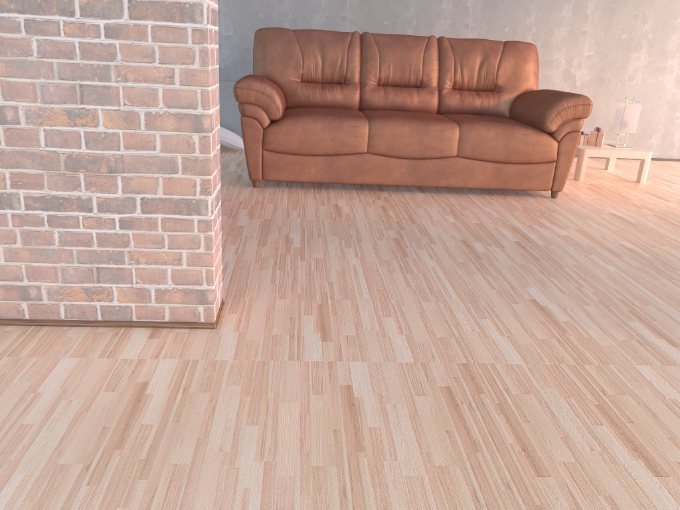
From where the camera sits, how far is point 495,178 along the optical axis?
12.2 feet

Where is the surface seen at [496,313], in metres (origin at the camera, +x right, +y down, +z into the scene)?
(0.55, 0.21, 2.06)

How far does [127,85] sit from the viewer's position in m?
1.59

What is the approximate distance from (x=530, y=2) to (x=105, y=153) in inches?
177

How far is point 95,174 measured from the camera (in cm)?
166

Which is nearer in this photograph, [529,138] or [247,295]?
[247,295]

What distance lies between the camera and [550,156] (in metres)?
3.68

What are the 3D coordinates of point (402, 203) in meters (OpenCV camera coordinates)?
(0.37, -0.30, 3.48)

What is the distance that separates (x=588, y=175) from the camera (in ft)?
15.2

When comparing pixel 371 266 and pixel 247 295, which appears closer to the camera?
pixel 247 295

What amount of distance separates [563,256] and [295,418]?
175 cm

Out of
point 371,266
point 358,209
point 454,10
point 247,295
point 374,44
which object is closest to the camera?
point 247,295

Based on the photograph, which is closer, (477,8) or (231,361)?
(231,361)

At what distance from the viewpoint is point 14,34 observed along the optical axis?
1.53 metres

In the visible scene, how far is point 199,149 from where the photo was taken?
1658mm

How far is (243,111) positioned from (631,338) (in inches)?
96.4

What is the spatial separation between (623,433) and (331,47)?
3347mm

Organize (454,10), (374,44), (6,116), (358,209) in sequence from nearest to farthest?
(6,116) → (358,209) → (374,44) → (454,10)

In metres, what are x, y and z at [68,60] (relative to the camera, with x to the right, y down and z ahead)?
(-0.72, -0.52, 1.56)

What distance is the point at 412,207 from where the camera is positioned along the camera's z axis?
3402 millimetres

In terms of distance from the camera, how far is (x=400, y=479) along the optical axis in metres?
1.24

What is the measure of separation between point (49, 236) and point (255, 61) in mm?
2749

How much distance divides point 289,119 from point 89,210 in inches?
79.5
